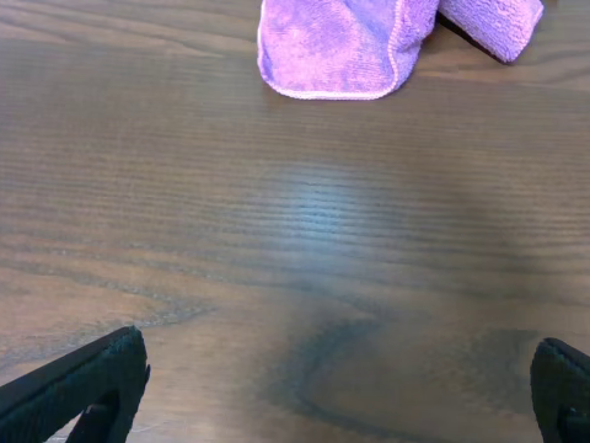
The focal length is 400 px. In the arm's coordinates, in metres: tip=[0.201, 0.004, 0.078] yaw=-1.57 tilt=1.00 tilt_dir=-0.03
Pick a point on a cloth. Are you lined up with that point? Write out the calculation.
Cloth: at (338, 44)
Where the gripper would land if lowered vertically: (327, 414)
Gap right in the image ≈ 0.003 m
Gap up in the image ≈ 0.224 m
Image right, in the arm's axes = (cos(yaw), sin(yaw)) = (cos(-1.57), sin(-1.57)) = (0.001, -1.000)
Image up, in the arm's axes = (-sin(yaw), cos(yaw)) = (1.000, 0.001)
Move = gap right · image right + gap up · image up = 0.003 · (0.001, -1.000) + 0.224 · (1.000, 0.001) = (0.224, -0.003) m
Goal = tip + move = (0.201, 0.004) + (0.224, -0.003) = (0.425, 0.001) m
Length of the move = √(0.224² + (-0.003)²) = 0.224 m
Lined up (within 0.02 m)? 0.224 ≥ 0.02, so no
